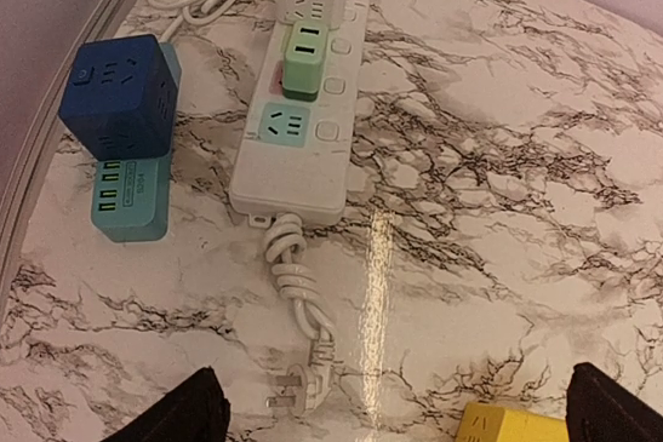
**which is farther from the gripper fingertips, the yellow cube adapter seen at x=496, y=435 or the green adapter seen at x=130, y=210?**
The green adapter.

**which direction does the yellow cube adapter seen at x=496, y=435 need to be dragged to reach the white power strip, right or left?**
Left.

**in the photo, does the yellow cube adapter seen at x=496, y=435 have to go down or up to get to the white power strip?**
Up.

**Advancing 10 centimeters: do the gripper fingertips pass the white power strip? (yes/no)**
No.

